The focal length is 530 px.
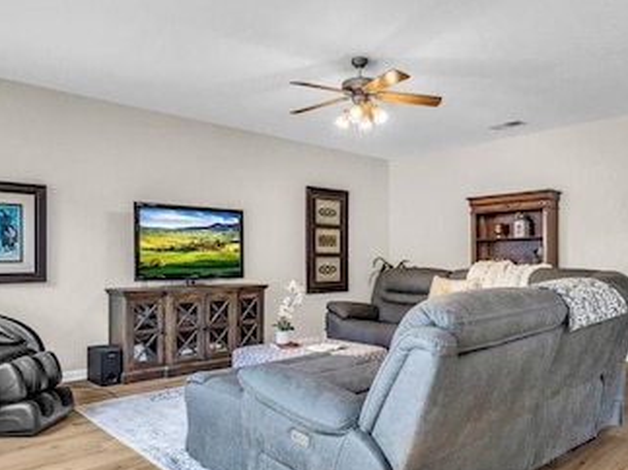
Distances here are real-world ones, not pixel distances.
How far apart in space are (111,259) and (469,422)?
3880mm

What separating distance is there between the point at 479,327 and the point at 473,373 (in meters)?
0.16

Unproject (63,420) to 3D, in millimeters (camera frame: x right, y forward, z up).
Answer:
(-1628, 3448, -1222)

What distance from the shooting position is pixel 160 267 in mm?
5036

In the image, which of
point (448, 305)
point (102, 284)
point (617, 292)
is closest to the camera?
point (448, 305)

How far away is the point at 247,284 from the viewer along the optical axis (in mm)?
5429

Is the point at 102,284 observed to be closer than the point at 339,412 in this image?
No

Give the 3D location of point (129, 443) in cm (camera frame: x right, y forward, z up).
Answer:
(-105, 300, -121)

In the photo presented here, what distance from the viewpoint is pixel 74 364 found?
15.0 ft

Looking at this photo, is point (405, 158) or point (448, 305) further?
point (405, 158)

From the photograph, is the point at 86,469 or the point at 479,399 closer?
the point at 479,399

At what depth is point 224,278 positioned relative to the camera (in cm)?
555

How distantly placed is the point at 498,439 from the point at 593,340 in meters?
0.82

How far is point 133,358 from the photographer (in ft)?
14.7

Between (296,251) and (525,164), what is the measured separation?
2830 millimetres

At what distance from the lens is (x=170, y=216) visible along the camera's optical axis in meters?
5.13

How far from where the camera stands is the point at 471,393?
67.9 inches

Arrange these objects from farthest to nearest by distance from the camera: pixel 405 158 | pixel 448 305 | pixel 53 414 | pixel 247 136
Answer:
pixel 405 158
pixel 247 136
pixel 53 414
pixel 448 305

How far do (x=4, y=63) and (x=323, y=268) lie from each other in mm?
3840

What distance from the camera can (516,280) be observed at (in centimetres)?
444

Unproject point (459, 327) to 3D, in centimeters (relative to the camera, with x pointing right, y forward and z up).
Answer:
(46, 162, -29)

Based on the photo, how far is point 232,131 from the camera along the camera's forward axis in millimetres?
5774

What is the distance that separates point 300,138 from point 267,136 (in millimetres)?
400
